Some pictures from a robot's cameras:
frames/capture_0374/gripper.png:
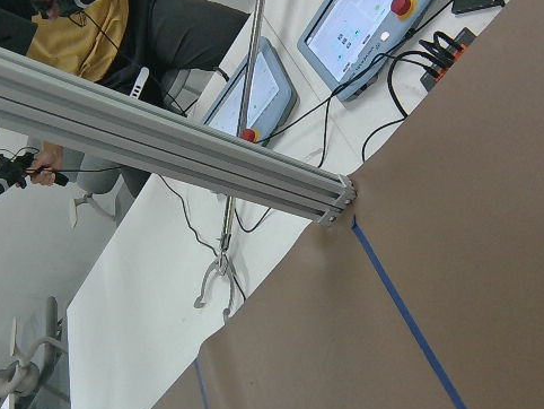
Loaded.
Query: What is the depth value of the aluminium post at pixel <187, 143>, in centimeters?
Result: 53.3
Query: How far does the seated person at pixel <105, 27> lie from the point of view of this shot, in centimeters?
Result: 150.5
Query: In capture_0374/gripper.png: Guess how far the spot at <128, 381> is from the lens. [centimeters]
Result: 129.1
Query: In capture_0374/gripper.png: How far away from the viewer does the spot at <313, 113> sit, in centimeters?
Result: 96.0
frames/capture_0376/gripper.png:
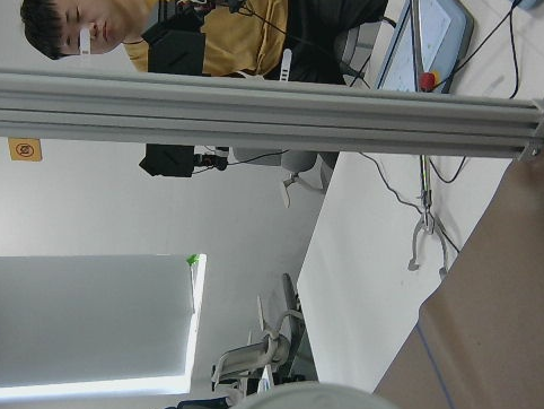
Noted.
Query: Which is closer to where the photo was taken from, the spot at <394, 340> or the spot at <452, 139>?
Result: spot at <452, 139>
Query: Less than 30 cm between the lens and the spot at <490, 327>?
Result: no
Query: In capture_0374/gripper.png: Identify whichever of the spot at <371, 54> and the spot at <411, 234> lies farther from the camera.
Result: spot at <371, 54>
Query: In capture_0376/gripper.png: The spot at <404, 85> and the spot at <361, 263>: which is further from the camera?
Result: spot at <361, 263>
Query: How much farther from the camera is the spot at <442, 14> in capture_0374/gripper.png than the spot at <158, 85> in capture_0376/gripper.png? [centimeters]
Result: 29.8
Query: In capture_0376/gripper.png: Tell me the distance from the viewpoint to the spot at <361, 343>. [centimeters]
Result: 133.4
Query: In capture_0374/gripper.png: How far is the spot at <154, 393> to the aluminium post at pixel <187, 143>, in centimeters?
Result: 83.0
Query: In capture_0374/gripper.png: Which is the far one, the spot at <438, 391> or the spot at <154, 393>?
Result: spot at <154, 393>
